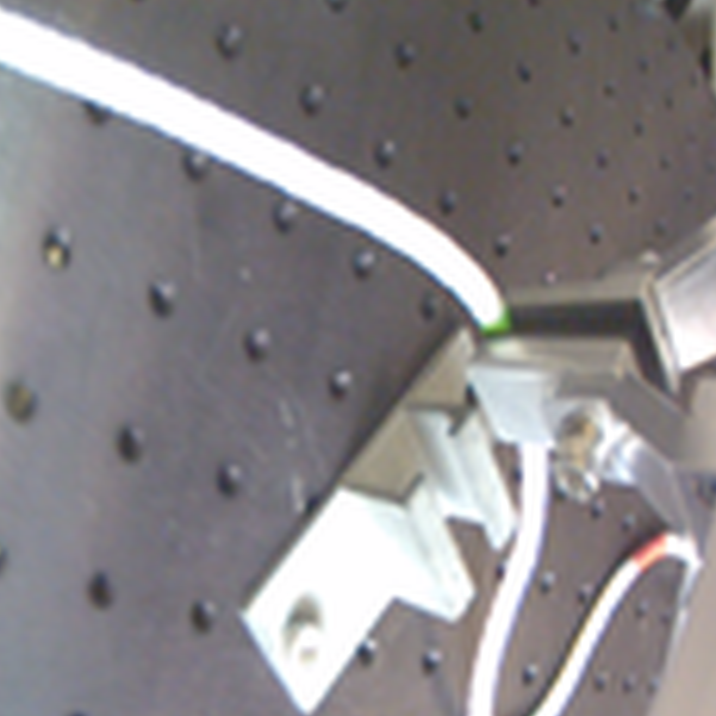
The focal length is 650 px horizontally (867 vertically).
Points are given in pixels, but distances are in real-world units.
* **Distance (pixel (x=358, y=476), pixel (x=301, y=488)):** 1.4 cm.
* **range to pixel (x=239, y=3):** 14.1 cm.
* **closest between pixel (x=164, y=189) and pixel (x=582, y=663):** Pixel (x=164, y=189).
* **pixel (x=613, y=507) → pixel (x=582, y=663) length:** 4.5 cm.
